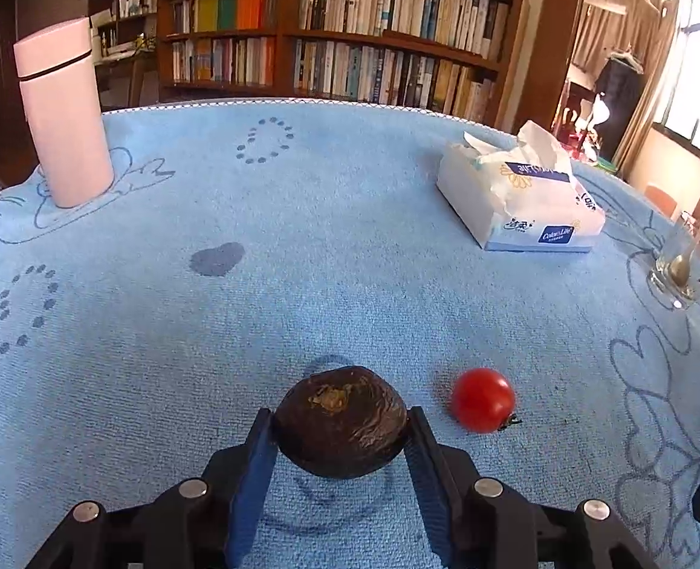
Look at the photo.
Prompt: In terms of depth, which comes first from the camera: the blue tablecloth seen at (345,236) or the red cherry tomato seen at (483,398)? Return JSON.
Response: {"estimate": "red cherry tomato"}

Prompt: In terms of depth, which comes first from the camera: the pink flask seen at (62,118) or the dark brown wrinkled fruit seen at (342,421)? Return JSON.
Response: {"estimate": "dark brown wrinkled fruit"}

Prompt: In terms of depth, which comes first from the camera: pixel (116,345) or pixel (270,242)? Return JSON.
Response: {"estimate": "pixel (116,345)"}

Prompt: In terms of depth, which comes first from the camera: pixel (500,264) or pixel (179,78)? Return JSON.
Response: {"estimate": "pixel (500,264)"}

